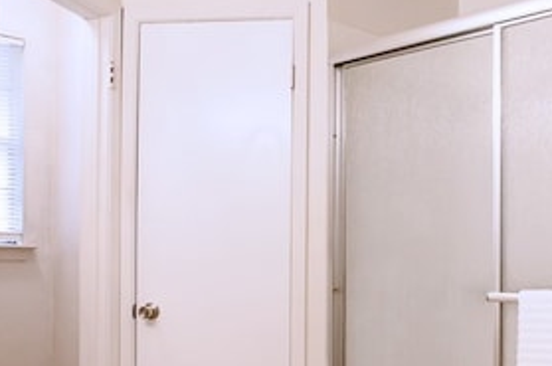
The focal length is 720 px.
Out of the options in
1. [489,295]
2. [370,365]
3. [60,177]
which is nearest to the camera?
[489,295]

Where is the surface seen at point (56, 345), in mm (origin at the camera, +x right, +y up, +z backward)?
(-959, -732, -3382)

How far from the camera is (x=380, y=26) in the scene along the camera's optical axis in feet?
9.43

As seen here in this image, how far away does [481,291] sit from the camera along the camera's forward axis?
82.3 inches

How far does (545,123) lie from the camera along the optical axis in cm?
193

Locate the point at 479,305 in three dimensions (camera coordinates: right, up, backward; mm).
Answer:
(617, -372, -2093)

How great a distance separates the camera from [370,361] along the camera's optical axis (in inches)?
96.6

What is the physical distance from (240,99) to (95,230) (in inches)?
28.1

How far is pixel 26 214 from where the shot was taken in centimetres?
339

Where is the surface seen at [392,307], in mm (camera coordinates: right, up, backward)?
(397, -424, -2392)

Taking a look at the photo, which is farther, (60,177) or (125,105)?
(60,177)

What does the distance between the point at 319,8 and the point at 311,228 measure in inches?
31.5

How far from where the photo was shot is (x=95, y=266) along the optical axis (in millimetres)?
2768

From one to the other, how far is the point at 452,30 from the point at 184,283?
130 cm

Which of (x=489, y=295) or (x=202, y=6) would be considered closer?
(x=489, y=295)

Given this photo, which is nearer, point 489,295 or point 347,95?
point 489,295

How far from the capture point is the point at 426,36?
2313mm

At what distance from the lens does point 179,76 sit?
110 inches

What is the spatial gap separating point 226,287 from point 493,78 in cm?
122

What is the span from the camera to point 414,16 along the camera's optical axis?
3.01 m

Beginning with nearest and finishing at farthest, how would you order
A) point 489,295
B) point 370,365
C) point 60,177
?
point 489,295, point 370,365, point 60,177

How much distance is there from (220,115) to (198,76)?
17 cm

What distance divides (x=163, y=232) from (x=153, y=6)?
0.83 metres
